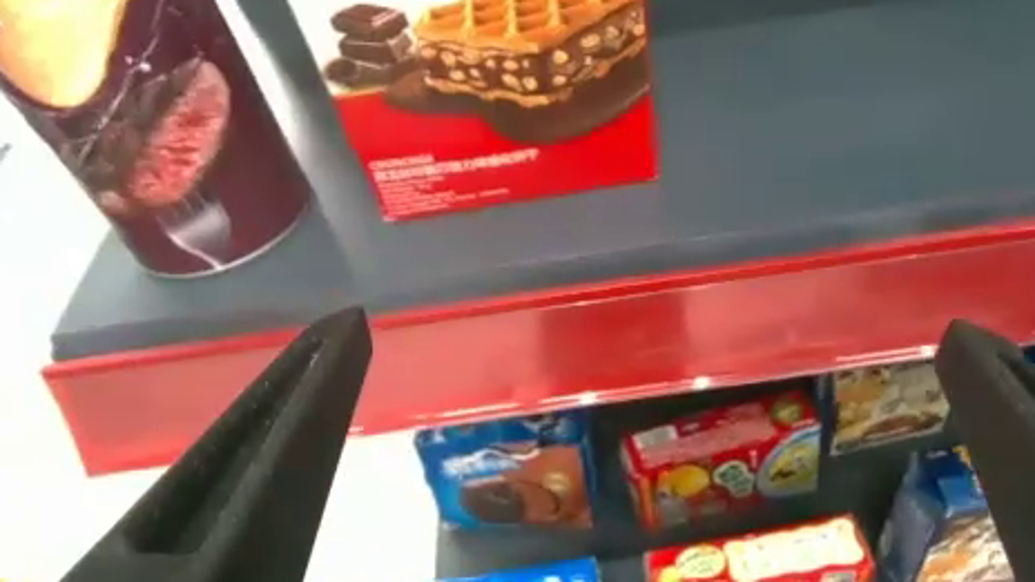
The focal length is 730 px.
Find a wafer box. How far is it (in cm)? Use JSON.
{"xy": [485, 63], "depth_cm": 19.6}
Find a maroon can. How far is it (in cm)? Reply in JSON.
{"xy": [108, 50], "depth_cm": 17.7}
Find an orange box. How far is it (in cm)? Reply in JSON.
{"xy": [777, 580], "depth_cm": 44.8}
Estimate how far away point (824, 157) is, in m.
0.23
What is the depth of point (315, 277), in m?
0.22
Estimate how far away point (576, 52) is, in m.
0.20
